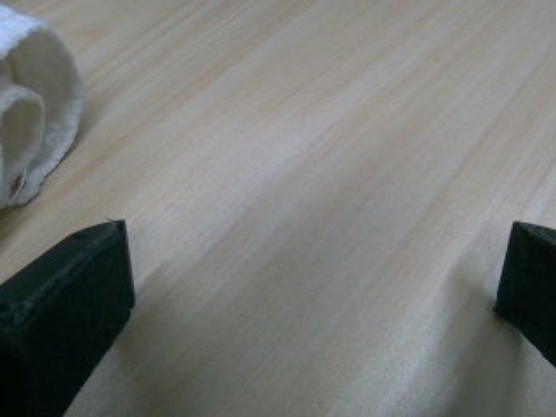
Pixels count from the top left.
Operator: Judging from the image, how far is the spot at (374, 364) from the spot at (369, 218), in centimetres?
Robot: 4.0 cm
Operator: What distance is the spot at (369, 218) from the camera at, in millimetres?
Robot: 109 mm
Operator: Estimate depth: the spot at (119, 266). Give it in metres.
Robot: 0.078 m
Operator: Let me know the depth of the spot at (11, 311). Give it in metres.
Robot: 0.052 m
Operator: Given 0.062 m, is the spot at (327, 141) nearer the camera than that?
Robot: no
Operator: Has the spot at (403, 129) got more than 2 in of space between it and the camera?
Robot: yes
